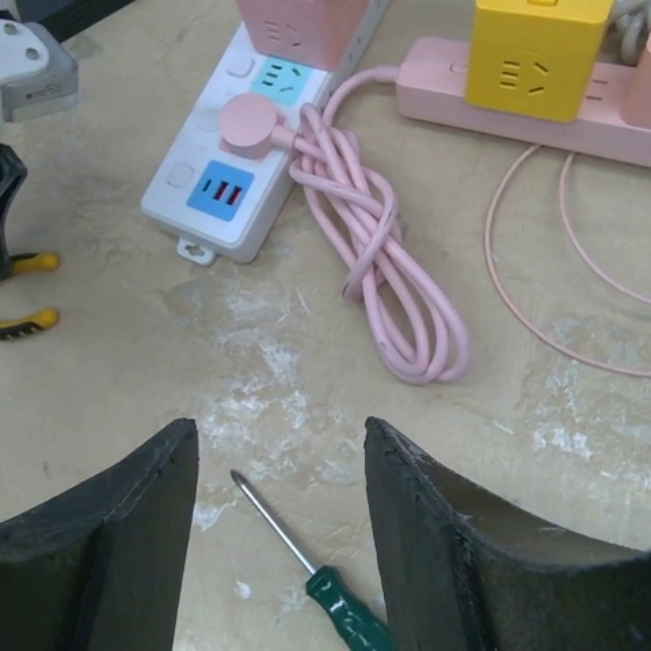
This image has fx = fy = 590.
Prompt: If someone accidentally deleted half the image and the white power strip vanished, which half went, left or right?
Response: Left

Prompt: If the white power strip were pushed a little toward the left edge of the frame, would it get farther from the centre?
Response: Yes

